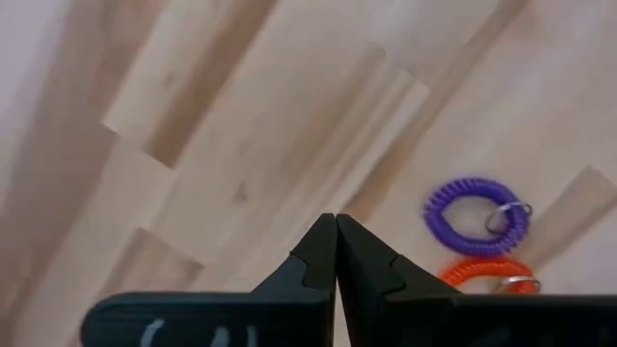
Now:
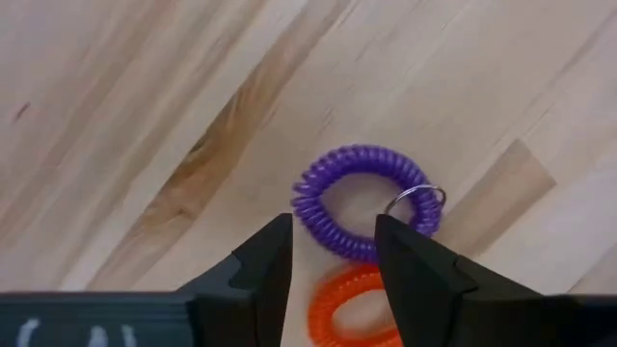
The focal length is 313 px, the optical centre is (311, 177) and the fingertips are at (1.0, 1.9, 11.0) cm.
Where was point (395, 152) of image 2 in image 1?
[493, 181]
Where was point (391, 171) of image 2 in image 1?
[491, 193]
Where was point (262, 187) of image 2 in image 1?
[402, 208]
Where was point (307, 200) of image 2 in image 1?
[433, 215]
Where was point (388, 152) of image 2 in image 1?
[488, 182]
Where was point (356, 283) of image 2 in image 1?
[468, 271]
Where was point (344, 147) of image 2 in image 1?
[457, 180]
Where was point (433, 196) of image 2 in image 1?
[522, 209]
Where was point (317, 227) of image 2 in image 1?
[441, 233]
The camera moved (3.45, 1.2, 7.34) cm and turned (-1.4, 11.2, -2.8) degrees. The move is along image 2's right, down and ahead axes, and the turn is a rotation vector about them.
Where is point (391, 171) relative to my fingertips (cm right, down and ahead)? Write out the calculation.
Match in image 1: (491, 193)
Lens distortion: small
Corrected for the turn = (491, 193) rotated by (1.4, -11.2, 2.8) degrees = (416, 191)
Shift in x = 416 - 391 = 25 px
Pixels from centre = 416 - 311 = 105 px
Depth = (focal length × move right - pixels from centre × move ahead) / shift = (313 × 3.45 - 105 × 7.34) / 25 = (1079.85 - 770.7) / 25 = 309.15 / 25 = 12.4 cm
Right of the camera = (x - centre x) × depth / focal length = (391 - 311) × 12.4 / 313 = 3.2 cm
Down from the camera = (y - centre y) × depth / focal length = (171 - 177) × 12.4 / 313 = -0.2 cm
From the fingertips = (right, down, depth) - fingertips = (3.2, -0.2, 12.4) - (1.0, 1.9, 11.0) = (2.2, -2.1, 1.4) cm
If I closed now, would that point be between the fingertips? no
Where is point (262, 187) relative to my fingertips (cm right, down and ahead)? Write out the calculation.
Match in image 1: (402, 208)
Lens distortion: small
Corrected for the turn = (402, 208) rotated by (1.4, -11.2, 2.8) degrees = (337, 202)
Shift in x = 337 - 262 = 75 px
Pixels from centre = 337 - 311 = 26 px
Depth = (focal length × move right - pixels from centre × move ahead) / shift = (313 × 3.45 - 26 × 7.34) / 75 = (1079.85 - 190.84) / 75 = 889.01 / 75 = 11.9 cm
Right of the camera = (x - centre x) × depth / focal length = (262 - 311) × 11.9 / 313 = -1.9 cm
Down from the camera = (y - centre y) × depth / focal length = (187 - 177) × 11.9 / 313 = 0.4 cm
From the fingertips = (right, down, depth) - fingertips = (-1.9, 0.4, 11.9) - (1.0, 1.9, 11.0) = (-2.9, -1.5, 0.9) cm
If I closed now, would that point be between the fingertips? maybe
